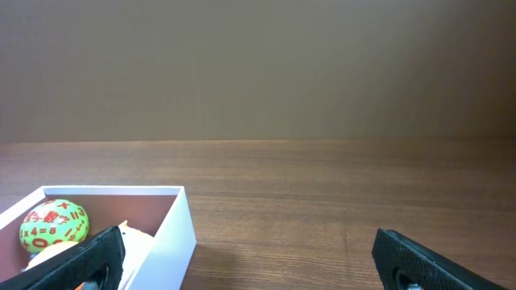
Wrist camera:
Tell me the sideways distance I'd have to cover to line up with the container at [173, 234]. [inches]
left: 3.5
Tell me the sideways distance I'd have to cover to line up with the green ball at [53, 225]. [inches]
left: 8.7
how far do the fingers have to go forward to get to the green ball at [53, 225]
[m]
0.146
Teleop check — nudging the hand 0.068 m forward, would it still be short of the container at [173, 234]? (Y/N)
Y.
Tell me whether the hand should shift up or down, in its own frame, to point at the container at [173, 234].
down
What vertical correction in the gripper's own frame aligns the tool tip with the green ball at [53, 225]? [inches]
down: 5.0
